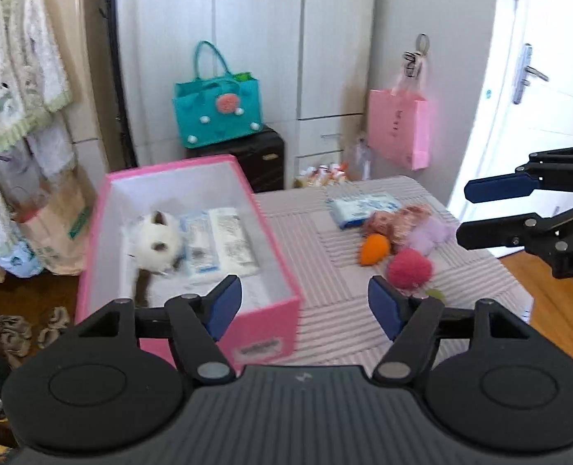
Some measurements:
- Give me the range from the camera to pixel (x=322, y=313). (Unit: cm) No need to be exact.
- 38 cm
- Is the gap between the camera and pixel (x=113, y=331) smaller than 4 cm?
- No
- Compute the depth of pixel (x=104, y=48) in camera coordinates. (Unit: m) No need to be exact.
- 1.00 m
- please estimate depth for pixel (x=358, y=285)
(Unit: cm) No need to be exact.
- 41 cm
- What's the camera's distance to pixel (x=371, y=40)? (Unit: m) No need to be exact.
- 1.18 m
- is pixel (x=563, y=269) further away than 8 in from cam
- No
